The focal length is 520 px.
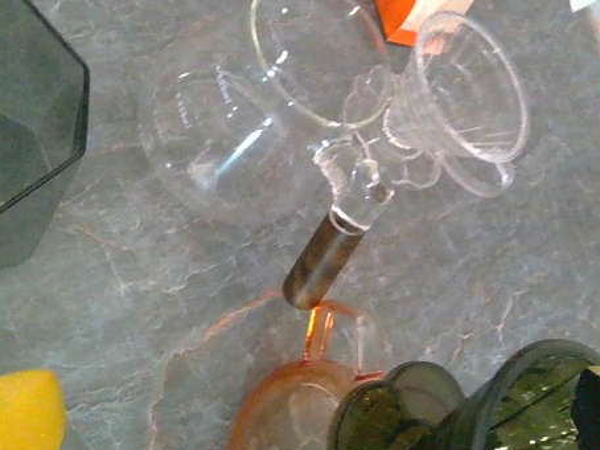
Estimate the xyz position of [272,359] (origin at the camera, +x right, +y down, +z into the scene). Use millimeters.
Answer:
(-15, 76, 298)

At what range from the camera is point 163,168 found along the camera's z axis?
0.290 meters

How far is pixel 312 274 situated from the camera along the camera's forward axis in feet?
0.847

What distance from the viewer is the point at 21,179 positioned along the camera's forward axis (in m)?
0.162

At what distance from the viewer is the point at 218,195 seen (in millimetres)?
304

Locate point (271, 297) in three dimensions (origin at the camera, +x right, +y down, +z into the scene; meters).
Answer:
(-0.016, 0.042, 0.307)

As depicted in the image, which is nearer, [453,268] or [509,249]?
[453,268]

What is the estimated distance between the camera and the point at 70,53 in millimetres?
179

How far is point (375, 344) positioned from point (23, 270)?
0.682ft

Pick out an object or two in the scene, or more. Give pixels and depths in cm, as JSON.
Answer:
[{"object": "orange cup", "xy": [283, 446], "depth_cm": 28.4}]

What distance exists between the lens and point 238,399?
11.11 inches

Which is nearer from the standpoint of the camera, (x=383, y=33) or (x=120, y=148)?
(x=120, y=148)

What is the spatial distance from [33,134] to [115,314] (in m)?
0.117

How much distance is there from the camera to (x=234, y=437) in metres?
0.271

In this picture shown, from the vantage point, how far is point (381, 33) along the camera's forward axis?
422 mm

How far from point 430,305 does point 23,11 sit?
30.4 cm

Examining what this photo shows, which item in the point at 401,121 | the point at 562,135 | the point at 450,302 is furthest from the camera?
the point at 562,135

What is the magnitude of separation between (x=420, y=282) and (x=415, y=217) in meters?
0.049
